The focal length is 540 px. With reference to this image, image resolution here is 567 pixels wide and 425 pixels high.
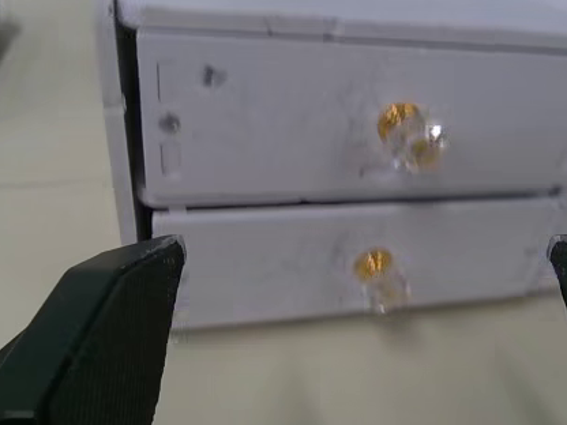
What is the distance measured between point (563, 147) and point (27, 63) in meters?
0.37

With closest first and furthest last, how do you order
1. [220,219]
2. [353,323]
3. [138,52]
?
[138,52]
[220,219]
[353,323]

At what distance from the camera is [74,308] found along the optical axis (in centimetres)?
6.9

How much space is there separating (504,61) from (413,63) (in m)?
0.03

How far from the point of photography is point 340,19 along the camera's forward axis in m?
0.14

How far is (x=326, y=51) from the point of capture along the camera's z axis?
0.485 feet

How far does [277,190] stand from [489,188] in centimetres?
7.6

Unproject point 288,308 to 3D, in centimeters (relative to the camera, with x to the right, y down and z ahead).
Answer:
(0.2, 3.5, 20.0)

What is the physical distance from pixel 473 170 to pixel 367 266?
0.163ft

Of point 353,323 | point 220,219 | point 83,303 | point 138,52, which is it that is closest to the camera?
point 83,303

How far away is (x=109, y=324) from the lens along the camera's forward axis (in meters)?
0.07

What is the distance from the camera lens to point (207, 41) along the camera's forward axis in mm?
141

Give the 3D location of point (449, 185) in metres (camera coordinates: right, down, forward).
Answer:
(0.057, -0.009, 0.181)

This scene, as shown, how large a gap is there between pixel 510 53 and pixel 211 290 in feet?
0.41

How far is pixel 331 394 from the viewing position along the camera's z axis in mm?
188

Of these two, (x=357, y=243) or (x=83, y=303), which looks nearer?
(x=83, y=303)

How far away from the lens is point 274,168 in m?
0.17

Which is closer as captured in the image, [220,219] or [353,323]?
[220,219]

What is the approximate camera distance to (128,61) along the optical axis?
14.7 cm

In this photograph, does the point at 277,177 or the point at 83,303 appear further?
the point at 277,177

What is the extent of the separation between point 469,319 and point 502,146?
82mm

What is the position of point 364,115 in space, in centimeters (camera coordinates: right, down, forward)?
(2.4, -3.0, 16.0)

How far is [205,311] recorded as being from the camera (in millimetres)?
194
